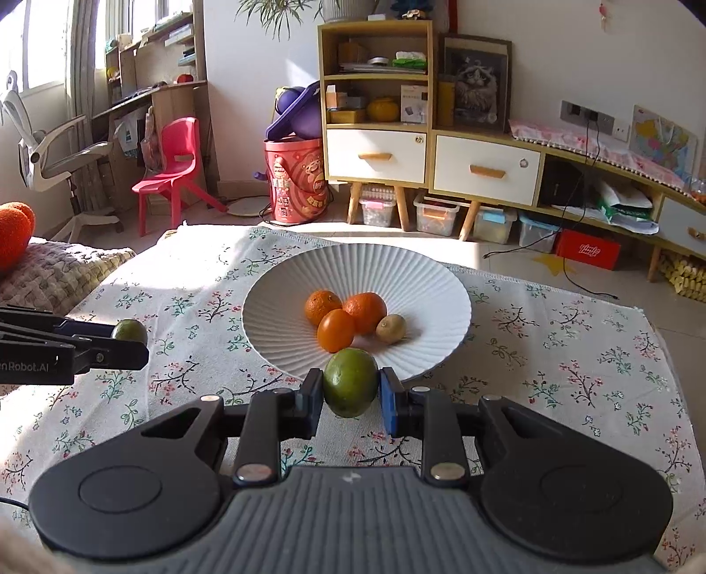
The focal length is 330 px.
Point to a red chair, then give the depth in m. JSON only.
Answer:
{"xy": [177, 164], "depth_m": 1.327}

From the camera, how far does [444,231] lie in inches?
46.88

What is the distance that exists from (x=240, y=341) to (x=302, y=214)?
3.531 ft

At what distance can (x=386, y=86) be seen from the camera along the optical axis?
106.4 centimetres

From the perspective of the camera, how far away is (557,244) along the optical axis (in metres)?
1.055

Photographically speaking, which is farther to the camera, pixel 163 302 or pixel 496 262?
pixel 496 262

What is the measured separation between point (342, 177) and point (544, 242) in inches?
31.71

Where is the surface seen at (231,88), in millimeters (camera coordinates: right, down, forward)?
(-596, -1068, 1324)

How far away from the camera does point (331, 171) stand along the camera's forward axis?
1.156m

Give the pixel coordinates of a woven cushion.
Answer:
(58, 270)

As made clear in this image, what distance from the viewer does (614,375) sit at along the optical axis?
0.255 metres

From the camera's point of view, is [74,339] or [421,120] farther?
[421,120]

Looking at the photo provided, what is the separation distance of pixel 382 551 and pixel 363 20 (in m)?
1.277

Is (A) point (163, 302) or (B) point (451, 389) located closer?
(B) point (451, 389)

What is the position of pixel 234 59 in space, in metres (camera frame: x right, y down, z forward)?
(-0.573, -1.193, 1.224)

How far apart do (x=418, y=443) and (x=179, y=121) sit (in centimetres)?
157.7

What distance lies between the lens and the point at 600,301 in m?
0.358

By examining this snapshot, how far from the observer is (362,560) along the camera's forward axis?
0.119 ft

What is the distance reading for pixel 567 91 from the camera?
0.875 meters

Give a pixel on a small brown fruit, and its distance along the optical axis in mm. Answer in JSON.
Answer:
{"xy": [391, 329], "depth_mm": 278}
